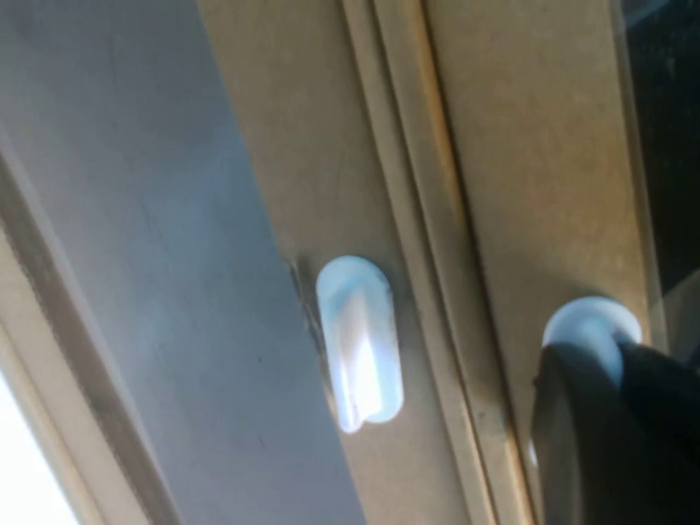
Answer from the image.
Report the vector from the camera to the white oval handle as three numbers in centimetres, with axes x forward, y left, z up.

(12.6, -0.3, -1.4)

